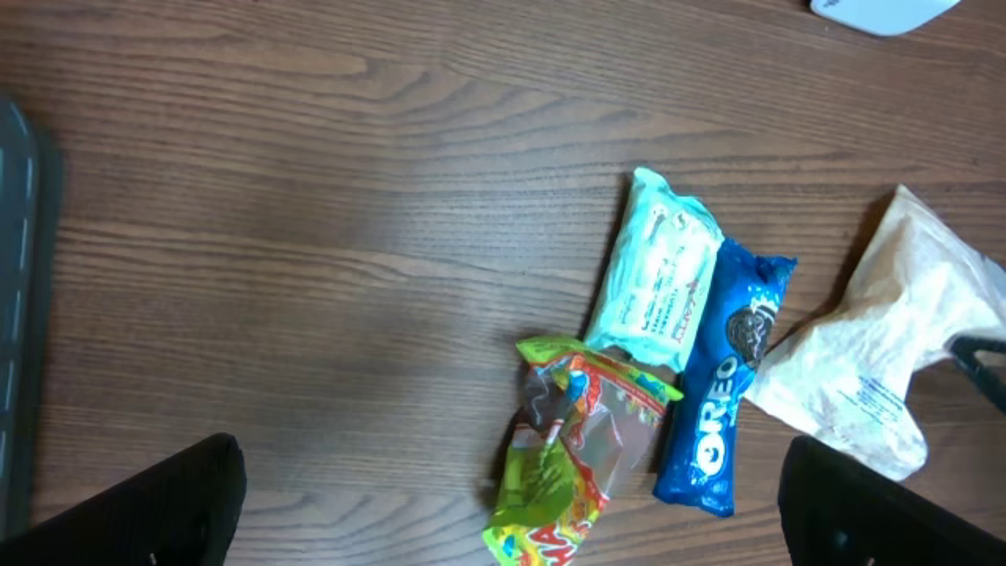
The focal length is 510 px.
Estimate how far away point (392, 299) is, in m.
0.337
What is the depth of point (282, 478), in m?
0.331
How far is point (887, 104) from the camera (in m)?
0.402
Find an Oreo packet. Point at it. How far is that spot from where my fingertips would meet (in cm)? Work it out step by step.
Where the fingertips would meet: at (500, 465), depth: about 9.5 cm
Oreo packet: at (752, 275), depth: about 34.4 cm
Ahead = object depth - fingertip depth = 34.4 - 9.5 = 24.9 cm
Right of the fingertips: about 16.8 cm
Down from the fingertips: about -4.0 cm
Distance = sqrt(ahead^2 + right^2 + down^2) = sqrt(24.9^2 + 16.8^2 + (-4.0)^2) = 30.3 cm
